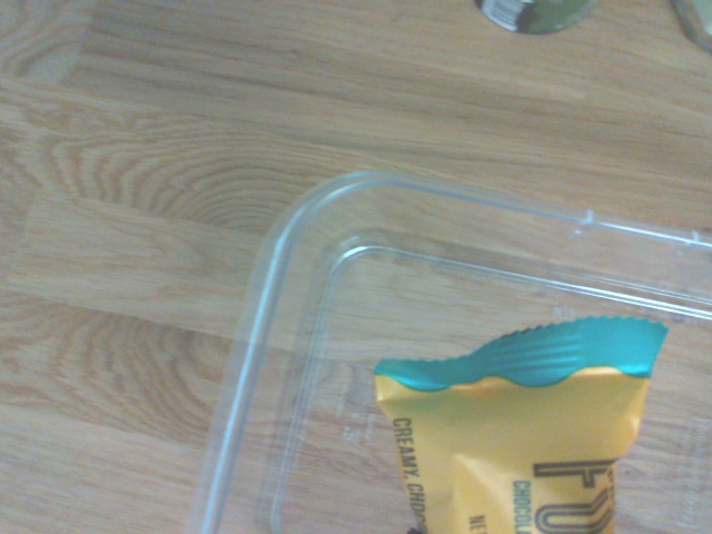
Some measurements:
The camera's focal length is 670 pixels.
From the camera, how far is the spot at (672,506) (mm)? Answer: around 308 millimetres
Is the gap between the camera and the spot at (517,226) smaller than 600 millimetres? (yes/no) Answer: yes
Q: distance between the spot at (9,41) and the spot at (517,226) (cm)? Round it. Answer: around 26 centimetres
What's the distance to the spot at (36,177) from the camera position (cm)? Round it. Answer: around 32 centimetres
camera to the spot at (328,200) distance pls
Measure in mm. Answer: around 244 millimetres
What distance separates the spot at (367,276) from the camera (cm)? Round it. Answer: around 32 centimetres
